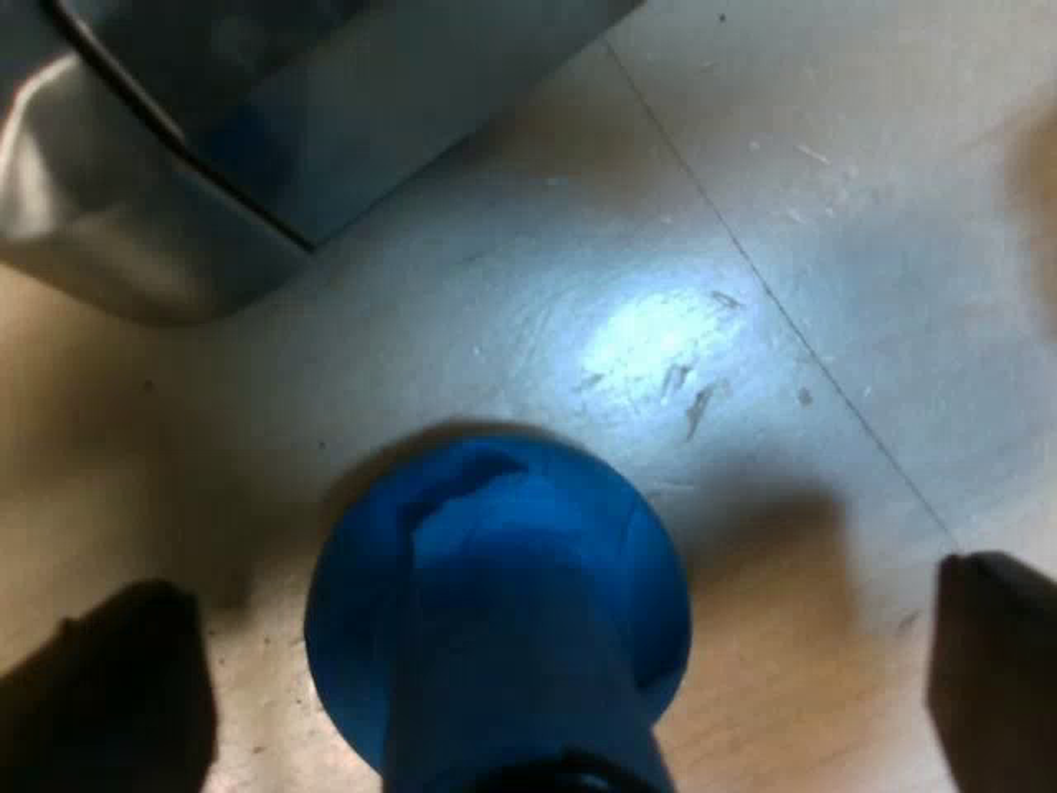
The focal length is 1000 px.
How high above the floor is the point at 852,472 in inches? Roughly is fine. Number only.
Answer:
0
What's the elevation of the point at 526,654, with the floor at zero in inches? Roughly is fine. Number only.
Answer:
2
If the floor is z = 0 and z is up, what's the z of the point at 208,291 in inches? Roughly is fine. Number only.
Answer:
1
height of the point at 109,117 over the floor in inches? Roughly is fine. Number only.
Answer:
2
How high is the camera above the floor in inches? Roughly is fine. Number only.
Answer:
5
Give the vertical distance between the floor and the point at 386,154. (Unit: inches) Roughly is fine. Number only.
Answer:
1
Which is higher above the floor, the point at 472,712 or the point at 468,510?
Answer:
point at 472,712
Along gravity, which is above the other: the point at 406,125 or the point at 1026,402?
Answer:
point at 406,125
